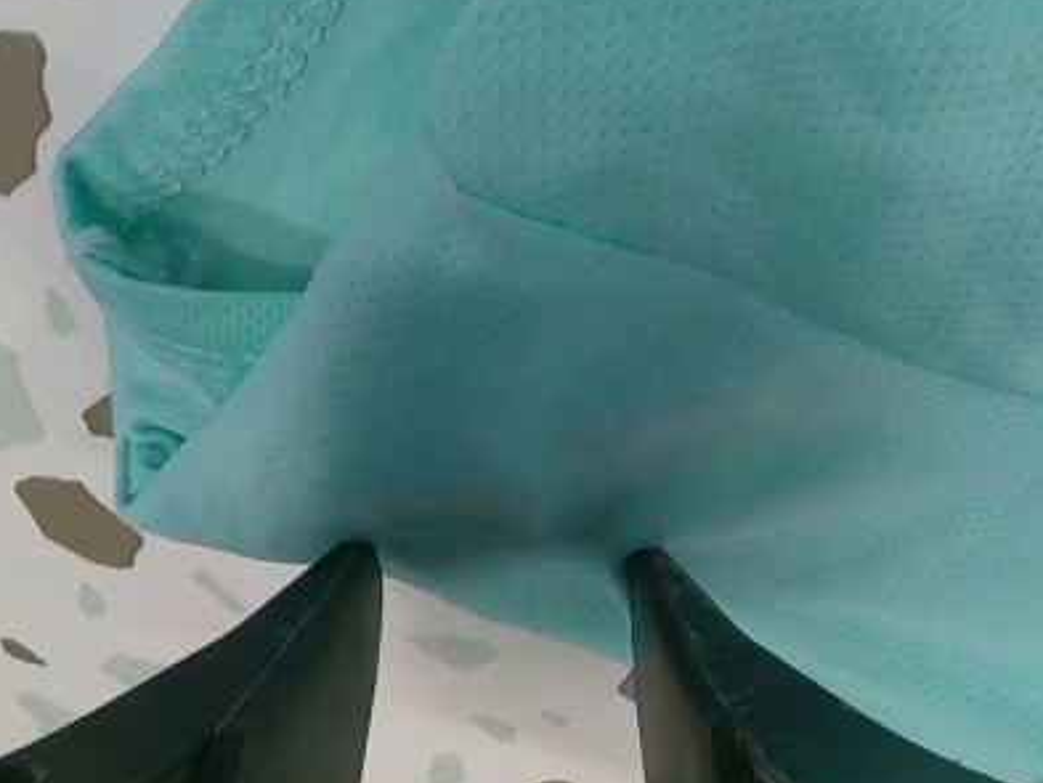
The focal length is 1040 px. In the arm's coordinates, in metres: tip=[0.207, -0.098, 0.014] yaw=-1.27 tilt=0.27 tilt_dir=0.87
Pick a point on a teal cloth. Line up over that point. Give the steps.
Teal cloth: at (821, 173)
Going straight down, the gripper lands at: (501, 566)
Error right in the image ≈ 0.035 m
Error up in the image ≈ 0.062 m
Image right, in the arm's axes = (cos(yaw), sin(yaw)) = (cos(-1.27), sin(-1.27)) = (0.296, -0.955)
Image up, in the arm's axes = (-sin(yaw), cos(yaw)) = (0.955, 0.296)
Move = error right × image right + error up × image up = 0.035 × (0.296, -0.955) + 0.062 × (0.955, 0.296) = (0.070, -0.015) m
Goal = tip + move = (0.207, -0.098) + (0.070, -0.015) = (0.277, -0.113) m
Length of the move = √(0.070² + (-0.015)²) = 0.072 m
Lined up before the move (within 0.02 m)? 0.072 ≥ 0.02, so no
